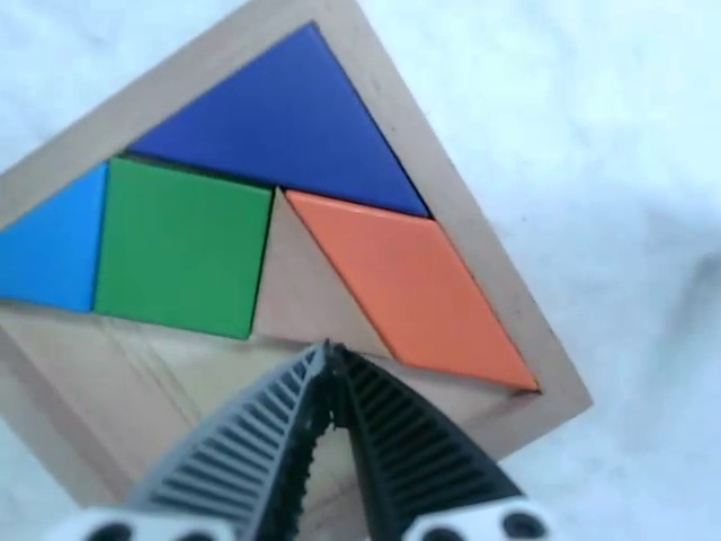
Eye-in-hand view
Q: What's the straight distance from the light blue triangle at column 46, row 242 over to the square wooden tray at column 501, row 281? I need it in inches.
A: ~4.0 inches
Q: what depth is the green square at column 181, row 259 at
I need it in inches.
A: ~4.5 inches
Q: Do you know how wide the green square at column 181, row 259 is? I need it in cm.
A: ~3.5 centimetres
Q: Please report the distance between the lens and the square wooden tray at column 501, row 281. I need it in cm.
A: ~11.8 centimetres
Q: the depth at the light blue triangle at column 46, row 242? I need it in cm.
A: ~11.2 centimetres
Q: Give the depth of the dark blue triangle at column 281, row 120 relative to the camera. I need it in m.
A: ~0.108 metres
